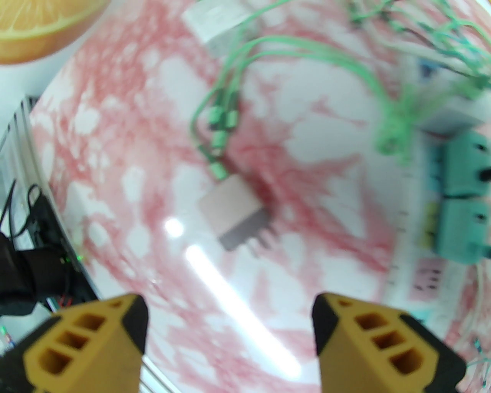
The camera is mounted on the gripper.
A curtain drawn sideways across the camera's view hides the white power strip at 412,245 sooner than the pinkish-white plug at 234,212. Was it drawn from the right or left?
right
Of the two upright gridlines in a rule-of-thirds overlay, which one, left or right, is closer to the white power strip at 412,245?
right
